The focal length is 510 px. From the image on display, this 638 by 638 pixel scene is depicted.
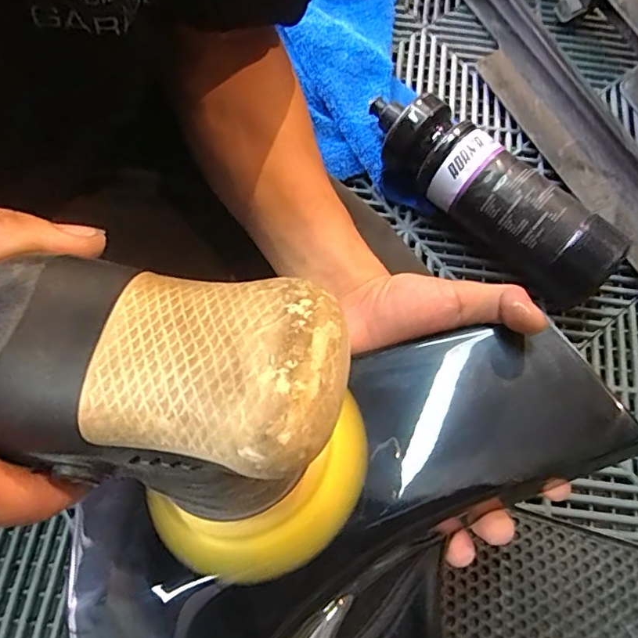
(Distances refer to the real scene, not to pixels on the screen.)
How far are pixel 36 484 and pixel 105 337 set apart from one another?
0.175 feet

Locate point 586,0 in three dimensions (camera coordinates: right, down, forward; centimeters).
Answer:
(31.1, -37.0, 56.2)

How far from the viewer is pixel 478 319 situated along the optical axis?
0.940 ft

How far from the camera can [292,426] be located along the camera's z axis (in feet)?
0.45

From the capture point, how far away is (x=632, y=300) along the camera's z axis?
0.48 m

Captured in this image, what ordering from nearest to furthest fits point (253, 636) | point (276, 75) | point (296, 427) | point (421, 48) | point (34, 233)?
point (296, 427) → point (34, 233) → point (253, 636) → point (276, 75) → point (421, 48)

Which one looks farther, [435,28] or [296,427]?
[435,28]

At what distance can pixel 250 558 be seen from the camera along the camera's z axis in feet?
0.79

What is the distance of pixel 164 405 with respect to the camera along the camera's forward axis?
0.15 metres

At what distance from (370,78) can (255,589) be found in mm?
498

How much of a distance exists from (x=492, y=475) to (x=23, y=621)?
386mm

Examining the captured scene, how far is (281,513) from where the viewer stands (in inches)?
9.25

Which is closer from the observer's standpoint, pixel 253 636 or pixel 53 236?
pixel 53 236

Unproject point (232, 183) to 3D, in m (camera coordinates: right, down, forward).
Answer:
(-0.057, -0.090, 0.339)

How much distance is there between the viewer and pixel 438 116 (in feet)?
1.51

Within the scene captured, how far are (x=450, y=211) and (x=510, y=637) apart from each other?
0.36 meters

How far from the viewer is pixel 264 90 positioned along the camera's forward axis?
0.34 meters

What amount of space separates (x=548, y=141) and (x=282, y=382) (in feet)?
1.66

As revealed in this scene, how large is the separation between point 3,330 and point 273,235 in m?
0.19

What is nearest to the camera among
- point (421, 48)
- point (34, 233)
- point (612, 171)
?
point (34, 233)

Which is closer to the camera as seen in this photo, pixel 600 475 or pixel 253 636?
pixel 253 636

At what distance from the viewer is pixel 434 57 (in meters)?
0.59

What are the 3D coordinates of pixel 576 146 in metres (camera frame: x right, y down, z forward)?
(0.281, -0.187, 0.529)
